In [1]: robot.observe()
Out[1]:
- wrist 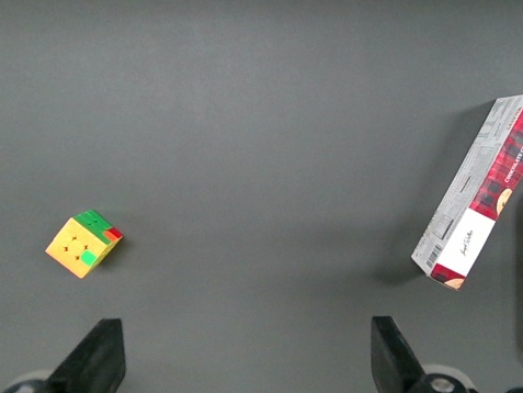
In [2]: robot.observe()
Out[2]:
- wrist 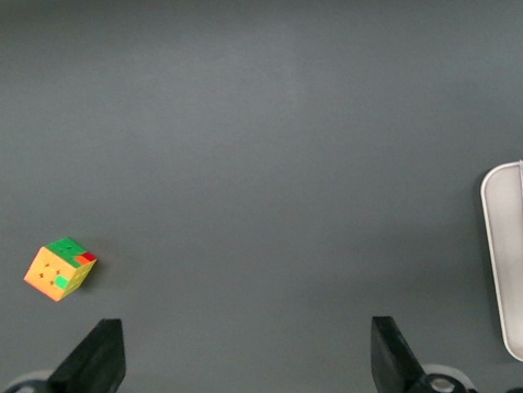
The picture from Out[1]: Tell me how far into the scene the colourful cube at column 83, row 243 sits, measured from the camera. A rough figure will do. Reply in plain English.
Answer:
The image puts the colourful cube at column 83, row 243 at a depth of 0.54 meters.
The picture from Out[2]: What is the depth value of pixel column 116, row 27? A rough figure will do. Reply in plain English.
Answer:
Measured from the camera, pixel column 116, row 27 is 0.58 meters away.
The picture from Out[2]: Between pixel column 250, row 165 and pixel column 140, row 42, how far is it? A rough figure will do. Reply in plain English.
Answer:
The 3D distance between pixel column 140, row 42 and pixel column 250, row 165 comes to 0.22 meters.
